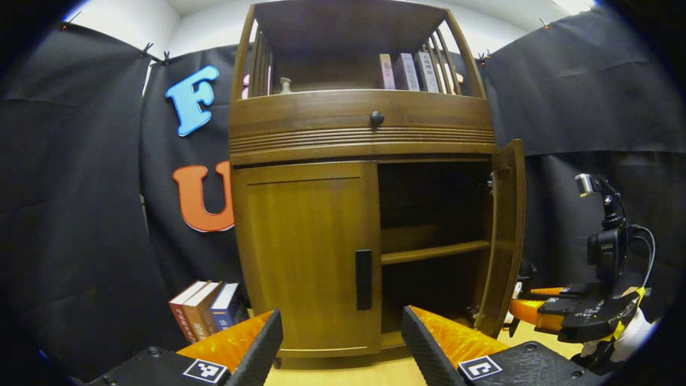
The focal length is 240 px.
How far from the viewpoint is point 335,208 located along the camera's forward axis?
43.7cm

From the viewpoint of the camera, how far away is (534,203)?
2.973 ft

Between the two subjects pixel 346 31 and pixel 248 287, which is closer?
pixel 248 287

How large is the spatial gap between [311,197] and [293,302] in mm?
253

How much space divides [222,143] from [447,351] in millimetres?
994

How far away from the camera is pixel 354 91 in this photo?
43.7cm

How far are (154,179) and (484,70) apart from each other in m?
1.829

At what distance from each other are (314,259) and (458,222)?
17.67 inches

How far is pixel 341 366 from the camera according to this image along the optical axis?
49.4 centimetres

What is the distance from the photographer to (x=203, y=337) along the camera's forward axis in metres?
0.406

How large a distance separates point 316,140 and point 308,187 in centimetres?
10.0

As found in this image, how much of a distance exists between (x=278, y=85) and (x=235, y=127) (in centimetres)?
46.9

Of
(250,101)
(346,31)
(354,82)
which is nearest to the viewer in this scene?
(250,101)

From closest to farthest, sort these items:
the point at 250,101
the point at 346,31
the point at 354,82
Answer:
the point at 250,101 → the point at 346,31 → the point at 354,82

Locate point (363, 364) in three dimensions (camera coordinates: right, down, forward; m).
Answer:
(0.057, 0.532, 0.499)

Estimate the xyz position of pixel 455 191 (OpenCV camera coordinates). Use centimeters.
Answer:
(33.5, -0.8, 65.7)

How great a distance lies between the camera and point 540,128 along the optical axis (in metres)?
0.806

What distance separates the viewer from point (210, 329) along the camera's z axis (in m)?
0.425

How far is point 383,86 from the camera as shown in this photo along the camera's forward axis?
0.665 m

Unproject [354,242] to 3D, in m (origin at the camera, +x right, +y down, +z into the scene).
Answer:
(0.022, 0.107, 0.443)

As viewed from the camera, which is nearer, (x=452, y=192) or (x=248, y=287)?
(x=248, y=287)

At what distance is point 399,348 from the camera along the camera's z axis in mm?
555
